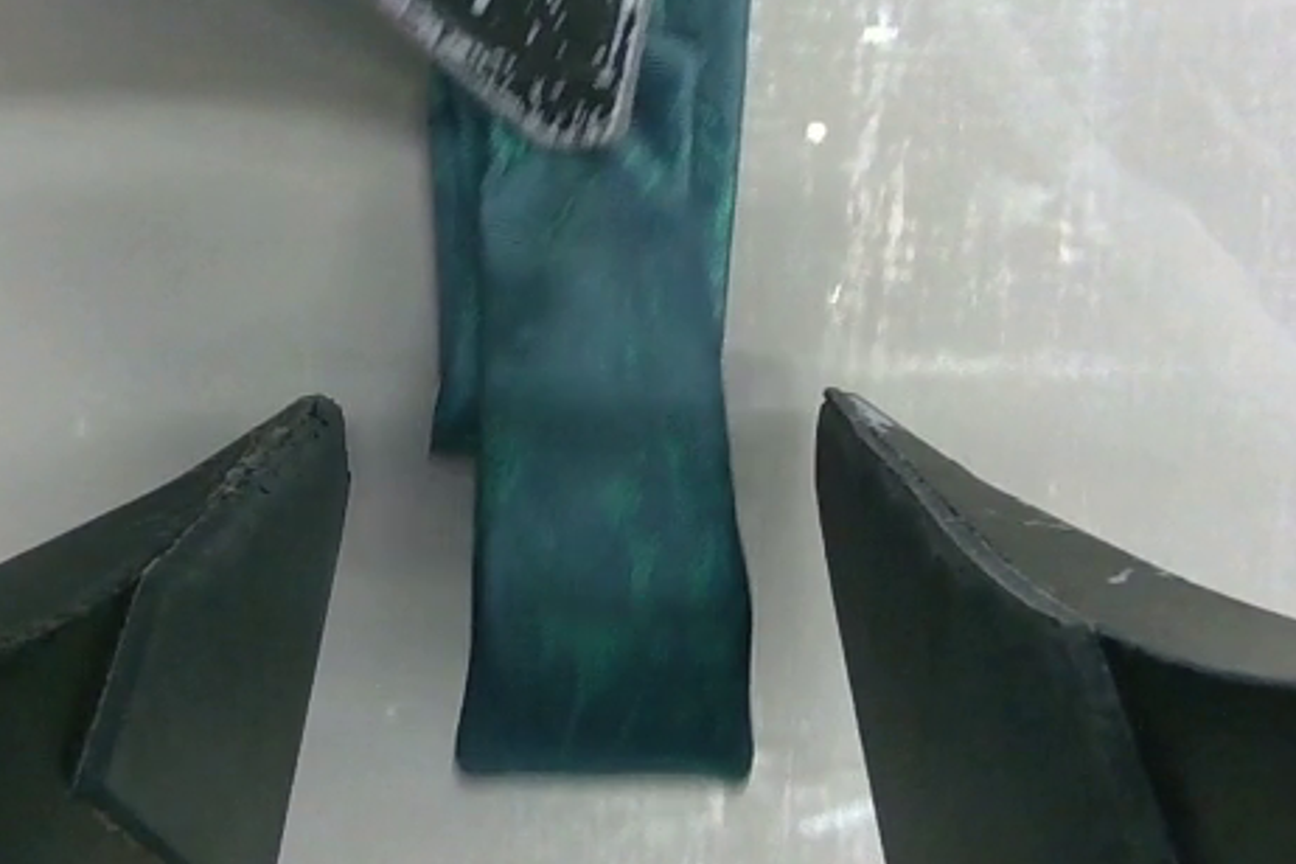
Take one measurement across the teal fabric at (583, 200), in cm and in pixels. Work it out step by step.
Physical size ≈ 4.2 cm
Edge pixels: (436, 197), (733, 204)
Apparent size = √((733 − 436)² + (204 − 197)²) = 297 px
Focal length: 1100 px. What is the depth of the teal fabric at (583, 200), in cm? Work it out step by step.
Distance from the camera = focal length × physical size ÷ apparent size = 1100 × 4.2 ÷ 297 = 15.6 cm
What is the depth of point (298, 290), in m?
0.16
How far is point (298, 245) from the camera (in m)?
0.16
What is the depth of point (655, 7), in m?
0.14
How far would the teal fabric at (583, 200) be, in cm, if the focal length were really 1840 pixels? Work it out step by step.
Distance from the camera = focal length × physical size ÷ apparent size = 1840 × 4.2 ÷ 297 = 26.0 cm
